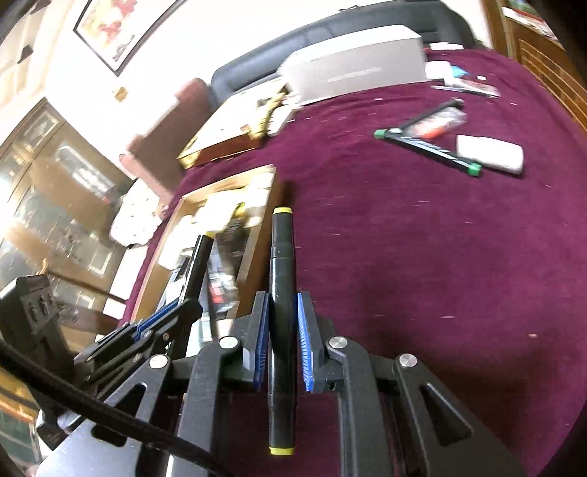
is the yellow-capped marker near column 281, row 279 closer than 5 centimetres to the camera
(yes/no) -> No
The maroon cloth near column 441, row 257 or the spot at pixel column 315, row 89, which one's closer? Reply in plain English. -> The maroon cloth near column 441, row 257.
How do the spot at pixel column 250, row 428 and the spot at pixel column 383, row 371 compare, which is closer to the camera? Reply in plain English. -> The spot at pixel column 383, row 371 is closer.
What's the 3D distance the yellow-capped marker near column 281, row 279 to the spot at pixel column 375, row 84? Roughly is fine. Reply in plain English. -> Straight line: 44 centimetres.
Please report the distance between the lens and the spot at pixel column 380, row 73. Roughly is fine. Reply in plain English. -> 33 centimetres or so.
